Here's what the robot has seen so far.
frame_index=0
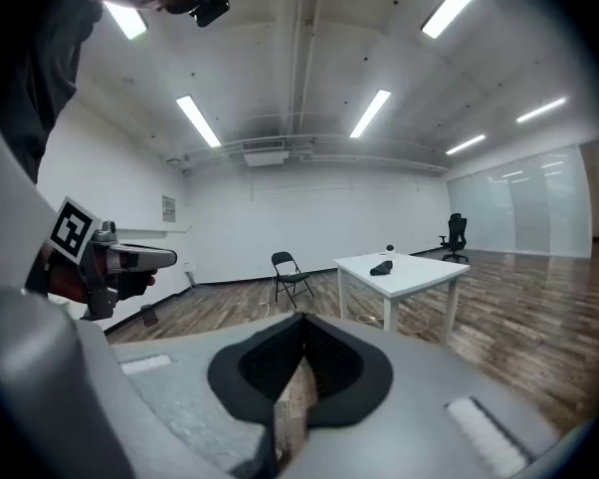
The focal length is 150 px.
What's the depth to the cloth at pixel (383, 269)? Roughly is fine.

about 0.7 metres

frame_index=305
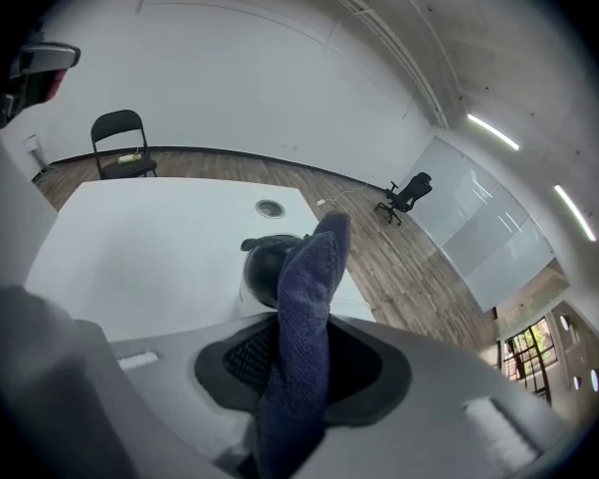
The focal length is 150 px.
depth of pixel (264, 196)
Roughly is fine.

about 0.3 metres

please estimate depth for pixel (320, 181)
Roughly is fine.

about 2.6 metres

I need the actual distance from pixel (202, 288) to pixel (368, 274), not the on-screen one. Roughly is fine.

about 1.5 metres

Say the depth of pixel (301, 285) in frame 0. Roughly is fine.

about 2.8 metres

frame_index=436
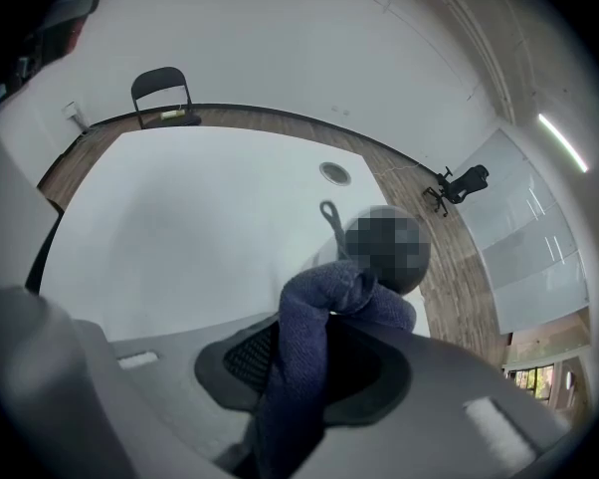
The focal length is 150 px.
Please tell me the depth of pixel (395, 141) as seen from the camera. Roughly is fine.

about 2.3 metres

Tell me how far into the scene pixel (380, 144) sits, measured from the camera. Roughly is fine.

about 2.4 metres

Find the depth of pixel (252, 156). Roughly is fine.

about 0.2 metres

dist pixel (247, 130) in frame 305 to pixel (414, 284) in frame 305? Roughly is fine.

about 3.1 metres

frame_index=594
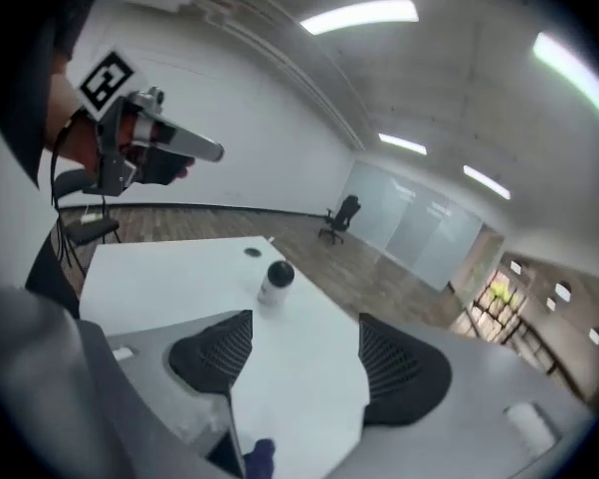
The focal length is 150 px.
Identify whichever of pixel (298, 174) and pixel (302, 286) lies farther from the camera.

pixel (298, 174)

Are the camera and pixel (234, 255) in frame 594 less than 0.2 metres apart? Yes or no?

no

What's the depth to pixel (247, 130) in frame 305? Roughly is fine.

about 1.9 metres

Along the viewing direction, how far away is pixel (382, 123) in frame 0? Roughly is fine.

about 2.8 metres

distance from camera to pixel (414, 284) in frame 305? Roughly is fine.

about 1.5 metres

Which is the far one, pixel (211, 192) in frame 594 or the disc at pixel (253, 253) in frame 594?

pixel (211, 192) in frame 594

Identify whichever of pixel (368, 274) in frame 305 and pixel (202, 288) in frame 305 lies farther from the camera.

pixel (368, 274) in frame 305

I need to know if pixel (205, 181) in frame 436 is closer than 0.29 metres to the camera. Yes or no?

yes

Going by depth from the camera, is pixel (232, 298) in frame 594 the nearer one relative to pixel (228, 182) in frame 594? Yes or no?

yes

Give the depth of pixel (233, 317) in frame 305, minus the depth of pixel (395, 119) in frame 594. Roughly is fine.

-2.5 metres

